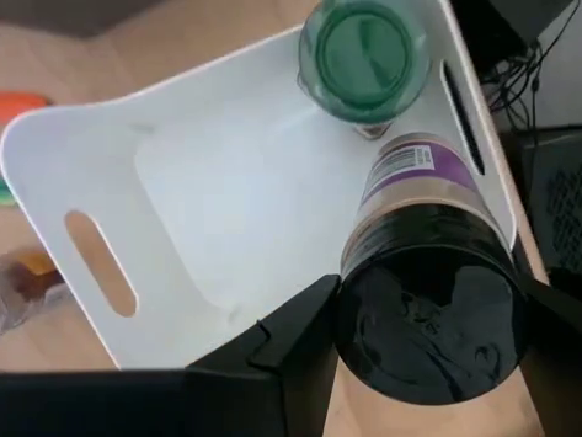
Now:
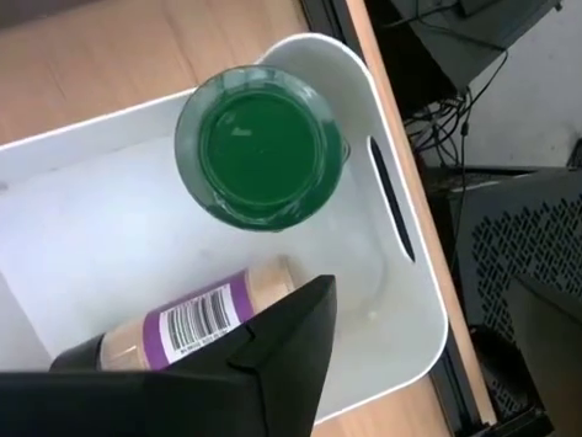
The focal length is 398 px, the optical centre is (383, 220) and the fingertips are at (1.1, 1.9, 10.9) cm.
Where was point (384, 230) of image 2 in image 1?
[459, 152]
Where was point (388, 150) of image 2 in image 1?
[459, 70]
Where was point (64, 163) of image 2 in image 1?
[192, 107]
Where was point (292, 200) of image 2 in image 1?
[390, 95]
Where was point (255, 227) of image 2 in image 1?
[361, 120]
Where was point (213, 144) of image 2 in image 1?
[328, 54]
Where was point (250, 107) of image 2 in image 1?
[354, 21]
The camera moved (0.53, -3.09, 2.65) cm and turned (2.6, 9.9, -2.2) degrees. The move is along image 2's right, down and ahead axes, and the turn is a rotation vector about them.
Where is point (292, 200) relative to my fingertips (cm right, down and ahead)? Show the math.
Same point in image 1: (390, 95)
Lens distortion: small
With the camera's turn undone = (390, 95) rotated by (-2.6, -9.9, 2.2) degrees = (326, 112)
Parallax in y = 112 − 200 = -88 px
Pixels from centre = 112 − 220 = -108 px
Depth = (focal length × move down − pixels from centre × move ahead) / parallax = (398 × (-3.09) − (-108) × 2.65) / (-88) = (-1229.82 − (-286.2)) / (-88) = -943.62 / (-88) = 10.7 cm
Right of the camera = (x − centre x) × depth / focal length = (292 − 383) × 10.7 / 398 = -2.4 cm
Down from the camera = (y − centre y) × depth / focal length = (200 − 220) × 10.7 / 398 = -0.5 cm
Offset = (right, down, depth) − fingertips = (-2.4, -0.5, 10.7) − (1.1, 1.9, 10.9) = (-3.5, -2.4, -0.2) cm
Is that point where the fingertips would close? no
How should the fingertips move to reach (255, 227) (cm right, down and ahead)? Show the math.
Same point in image 1: (361, 120)
Lens distortion: small
With the camera's turn undone = (361, 120) rotated by (-2.6, -9.9, 2.2) degrees = (295, 135)
Parallax in y = 135 − 227 = -92 px
Pixels from centre = 135 − 220 = -85 px
Depth = (focal length × move down − pixels from centre × move ahead) / parallax = (398 × (-3.09) − (-85) × 2.65) / (-92) = (-1229.82 − (-225.25)) / (-92) = -1004.57 / (-92) = 10.9 cm
Right of the camera = (x − centre x) × depth / focal length = (255 − 383) × 10.9 / 398 = -3.5 cm
Down from the camera = (y − centre y) × depth / focal length = (227 − 220) × 10.9 / 398 = 0.2 cm
Offset = (right, down, depth) − fingertips = (-3.5, 0.2, 10.9) − (1.1, 1.9, 10.9) = (-4.6, -1.7, 0.0) cm
Is that point where the fingertips would close? maybe
